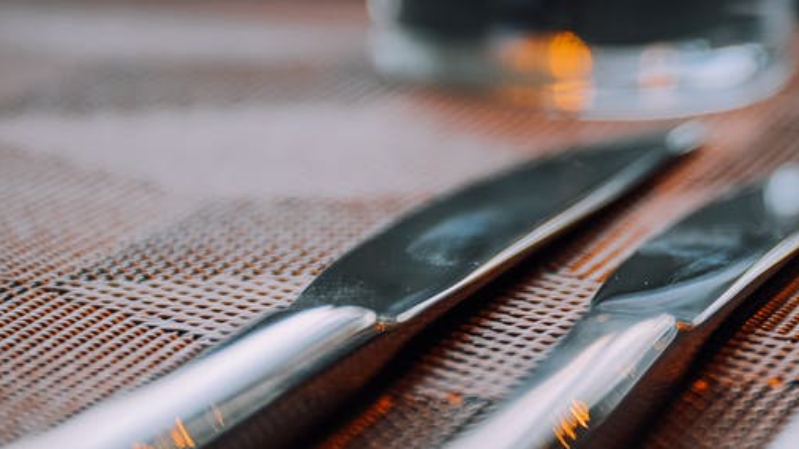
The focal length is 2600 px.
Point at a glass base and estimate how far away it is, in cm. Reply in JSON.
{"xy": [589, 71], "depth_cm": 39.6}
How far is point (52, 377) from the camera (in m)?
0.287
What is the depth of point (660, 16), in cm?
39.9
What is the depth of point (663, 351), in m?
0.285
